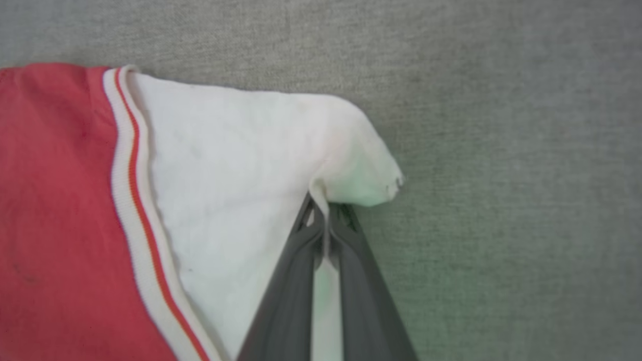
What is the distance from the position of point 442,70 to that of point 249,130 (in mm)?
75

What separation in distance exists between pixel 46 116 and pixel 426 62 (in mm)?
161

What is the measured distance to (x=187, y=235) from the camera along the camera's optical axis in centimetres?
11.0

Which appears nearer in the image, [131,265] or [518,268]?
[518,268]

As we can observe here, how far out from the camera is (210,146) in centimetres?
10.4

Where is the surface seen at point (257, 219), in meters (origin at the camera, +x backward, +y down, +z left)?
(-0.103, 0.015, 0.026)

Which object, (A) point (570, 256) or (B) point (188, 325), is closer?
(A) point (570, 256)

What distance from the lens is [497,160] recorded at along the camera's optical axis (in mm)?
89

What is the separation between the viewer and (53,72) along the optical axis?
4.22 inches

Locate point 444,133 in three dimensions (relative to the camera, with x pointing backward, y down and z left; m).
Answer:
(-0.090, -0.017, -0.044)

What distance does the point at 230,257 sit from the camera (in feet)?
0.35

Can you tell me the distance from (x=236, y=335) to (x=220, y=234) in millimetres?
47

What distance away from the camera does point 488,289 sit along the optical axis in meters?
0.10

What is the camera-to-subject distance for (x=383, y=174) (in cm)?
9.3

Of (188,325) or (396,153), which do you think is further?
(188,325)

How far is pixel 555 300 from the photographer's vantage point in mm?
92

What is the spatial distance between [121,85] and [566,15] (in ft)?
0.56

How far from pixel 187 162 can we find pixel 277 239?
0.05 meters

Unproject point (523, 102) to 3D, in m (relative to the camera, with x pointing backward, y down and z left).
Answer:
(-0.085, -0.027, -0.070)

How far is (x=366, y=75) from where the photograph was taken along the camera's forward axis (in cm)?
9.2

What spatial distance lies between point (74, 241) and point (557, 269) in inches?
8.17
